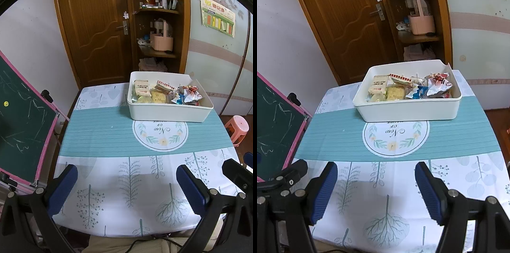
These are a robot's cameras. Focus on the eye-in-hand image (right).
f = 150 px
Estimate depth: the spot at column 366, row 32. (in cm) The spot at column 366, row 32 sits about 133.0 cm away.
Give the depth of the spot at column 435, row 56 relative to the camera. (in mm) Roughly 1117 mm from the viewpoint.
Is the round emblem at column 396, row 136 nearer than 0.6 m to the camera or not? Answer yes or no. Yes
